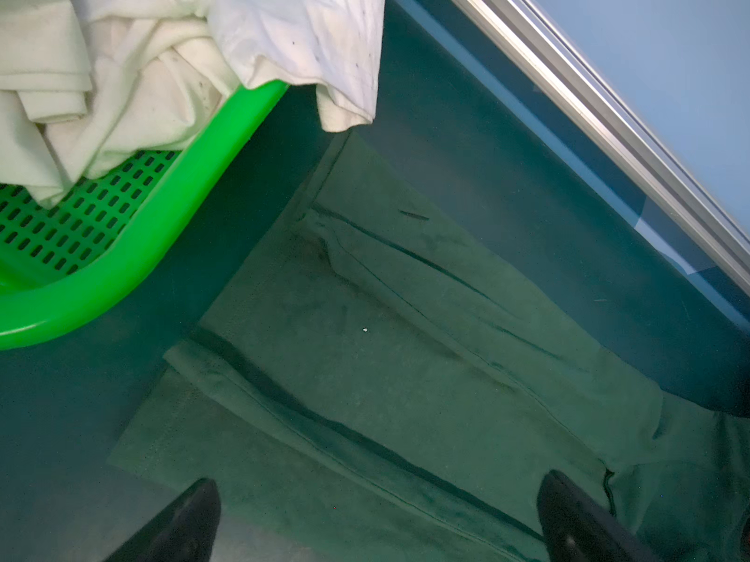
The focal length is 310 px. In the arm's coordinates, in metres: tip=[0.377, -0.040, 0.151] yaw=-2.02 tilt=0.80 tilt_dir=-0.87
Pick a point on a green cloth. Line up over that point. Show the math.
Green cloth: pixel (382, 385)
Spot straight below the gripper: (294, 419)
Gap right in the picture ≈ 0.068 m
Gap up in the picture ≈ 0.020 m
Picture right, in the arm's axes = (cos(yaw), sin(yaw)) = (cos(-2.02), sin(-2.02)) = (-0.434, -0.901)
Picture up, in the arm's axes = (-sin(yaw), cos(yaw)) = (0.901, -0.434)
Move = gap right × picture right + gap up × picture up = 0.068 × (-0.434, -0.901) + 0.020 × (0.901, -0.434) = (-0.011, -0.070) m
Target = tip + move = (0.377, -0.040) + (-0.011, -0.070) = (0.366, -0.110) m
Length of the move = √((-0.011)² + (-0.070)²) = 0.071 m
Lined up already (within 0.02 m)? 0.071 ≥ 0.02, so no
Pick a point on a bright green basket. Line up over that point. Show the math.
Bright green basket: pixel (32, 270)
Spot straight below the gripper: (294, 419)
Gap right in the picture ≈ -0.147 m
Gap up in the picture ≈ 0.081 m
Picture right, in the arm's axes = (cos(yaw), sin(yaw)) = (cos(-2.02), sin(-2.02)) = (-0.434, -0.901)
Picture up, in the arm's axes = (-sin(yaw), cos(yaw)) = (0.901, -0.434)
Move = gap right × picture right + gap up × picture up = -0.147 × (-0.434, -0.901) + 0.081 × (0.901, -0.434) = (0.137, 0.097) m
Target = tip + move = (0.377, -0.040) + (0.137, 0.097) = (0.514, 0.057) m
Length of the move = √(0.137² + 0.097²) = 0.168 m
Lined up already (within 0.02 m)? 0.168 ≥ 0.02, so no
